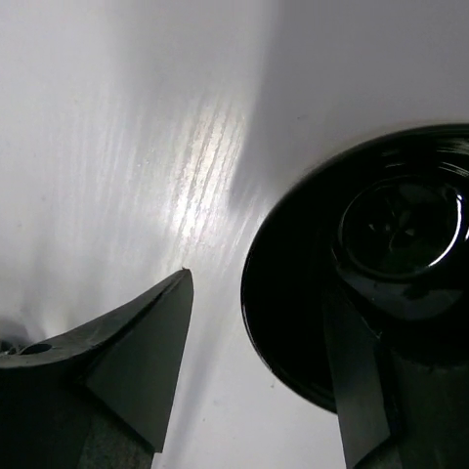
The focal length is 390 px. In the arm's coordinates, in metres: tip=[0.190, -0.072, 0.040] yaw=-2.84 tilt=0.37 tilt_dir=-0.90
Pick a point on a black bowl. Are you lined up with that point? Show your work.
Black bowl: pixel (407, 225)
Going straight down, the gripper lands at: (254, 279)
Gap right in the picture ~ 0.058 m
Gap up in the picture ~ 0.017 m
Picture right, in the arm's axes = (cos(yaw), sin(yaw)) = (cos(-2.84), sin(-2.84)) = (-0.955, -0.297)
Picture up, in the arm's axes = (-sin(yaw), cos(yaw)) = (0.297, -0.955)
Move = gap right * picture right + gap up * picture up = 0.058 * (-0.955, -0.297) + 0.017 * (0.297, -0.955) = (-0.050, -0.033) m
Goal = tip + move = (0.190, -0.072) + (-0.050, -0.033) = (0.140, -0.105) m
Distance to move = sqrt((-0.050)**2 + (-0.033)**2) = 0.060 m
Lined up (within 0.02 m)? 0.060 >= 0.02, so no
